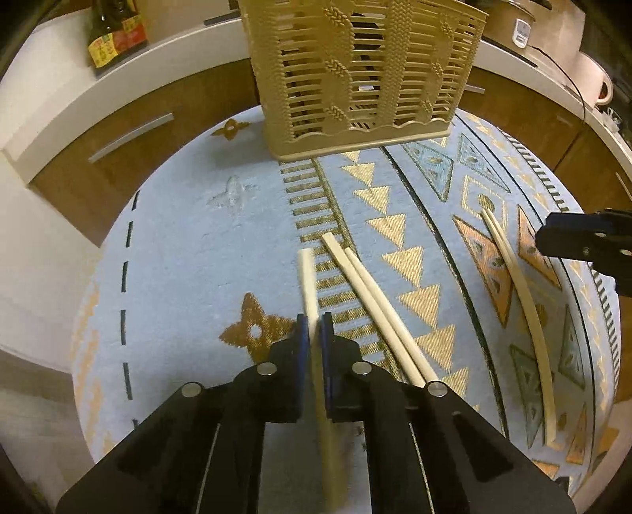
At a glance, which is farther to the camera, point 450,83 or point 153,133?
point 153,133

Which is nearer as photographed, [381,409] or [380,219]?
[381,409]

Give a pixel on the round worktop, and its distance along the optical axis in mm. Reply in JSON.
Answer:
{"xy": [177, 253], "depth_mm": 153}

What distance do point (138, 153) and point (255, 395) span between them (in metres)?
0.335

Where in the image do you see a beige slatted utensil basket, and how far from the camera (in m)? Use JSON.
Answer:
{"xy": [363, 75], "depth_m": 0.125}

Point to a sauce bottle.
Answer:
(115, 31)

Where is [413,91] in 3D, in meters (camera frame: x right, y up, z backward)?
(0.076, 0.132, -0.143)

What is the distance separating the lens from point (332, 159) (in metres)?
0.181

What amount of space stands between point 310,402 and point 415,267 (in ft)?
0.323

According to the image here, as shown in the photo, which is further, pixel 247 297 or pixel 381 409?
pixel 247 297

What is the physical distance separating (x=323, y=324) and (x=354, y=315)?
0.073 feet

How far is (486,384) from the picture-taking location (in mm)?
106

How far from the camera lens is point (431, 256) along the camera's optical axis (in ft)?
0.468

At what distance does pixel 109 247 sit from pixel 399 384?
0.236m

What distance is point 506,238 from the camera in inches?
5.69

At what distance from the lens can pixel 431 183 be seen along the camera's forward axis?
6.64 inches

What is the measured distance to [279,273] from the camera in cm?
14.3

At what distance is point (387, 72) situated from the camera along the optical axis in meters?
0.125

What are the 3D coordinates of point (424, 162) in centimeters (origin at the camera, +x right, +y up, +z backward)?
(9.2, 8.5, -17.9)

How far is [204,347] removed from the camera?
0.411 feet
